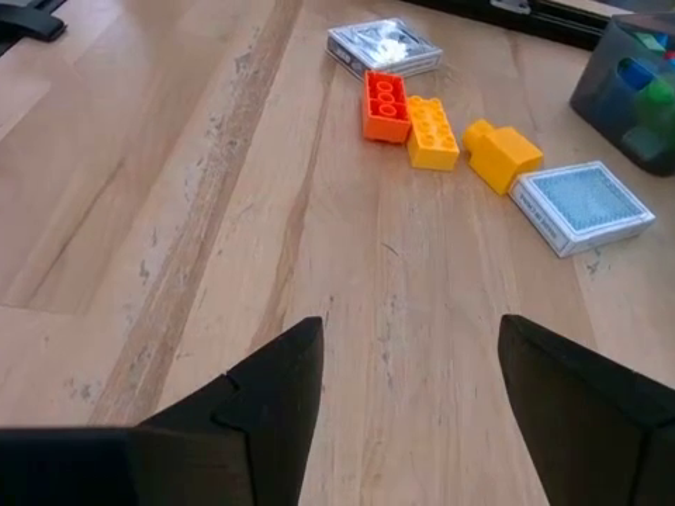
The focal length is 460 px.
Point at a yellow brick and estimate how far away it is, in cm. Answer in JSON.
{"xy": [435, 152], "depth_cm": 33.1}
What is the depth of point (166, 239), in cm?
25.5
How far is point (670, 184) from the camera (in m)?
0.41
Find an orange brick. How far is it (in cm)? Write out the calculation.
Location: (384, 100)
Endpoints: (362, 106), (407, 106)
Size in the image = 407 - 362 = 45 px
True size ≈ 3.5 cm
Depth = focal length · true size / size in the image = 460 · 3.5 / 45 = 35.8 cm
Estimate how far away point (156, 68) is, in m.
0.35
